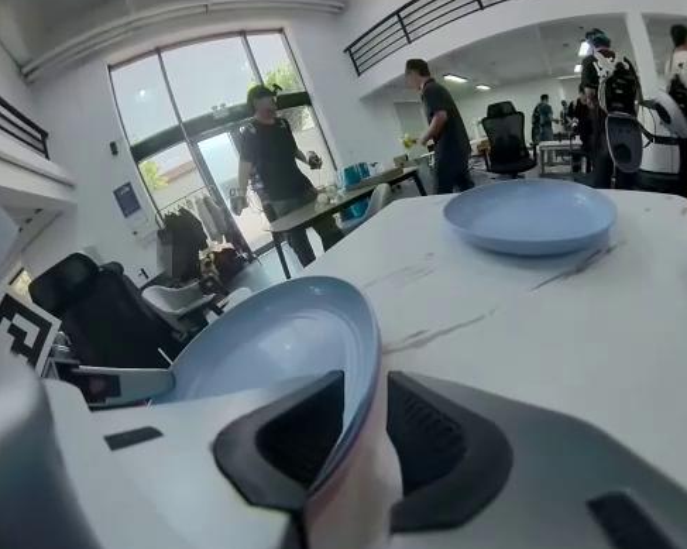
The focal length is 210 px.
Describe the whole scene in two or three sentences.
A gripper with black fingers holds the rim of a blue plate beside a white marbled table, where another blue plate rests. Behind it is a bright, high-ceilinged room with tall windows, office chairs and a narrow table. Several people are standing around the room, most of them in dark clothes.
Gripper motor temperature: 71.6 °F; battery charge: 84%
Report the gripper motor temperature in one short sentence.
The gripper motor temperature is 71.6 °F.
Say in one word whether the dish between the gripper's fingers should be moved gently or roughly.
Gently
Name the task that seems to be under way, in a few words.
Picking up a plate
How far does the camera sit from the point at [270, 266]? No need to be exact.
Measured from the camera, the point at [270, 266] is 3.1 metres away.
